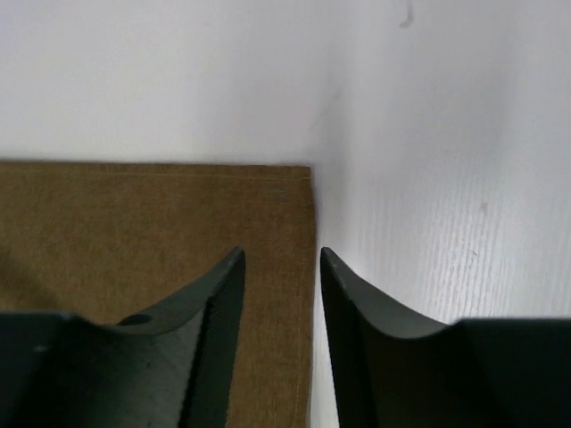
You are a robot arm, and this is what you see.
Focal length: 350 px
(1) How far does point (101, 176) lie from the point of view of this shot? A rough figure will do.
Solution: 272 mm
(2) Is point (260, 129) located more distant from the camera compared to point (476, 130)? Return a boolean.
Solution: True
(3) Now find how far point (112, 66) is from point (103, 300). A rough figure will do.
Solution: 184 mm
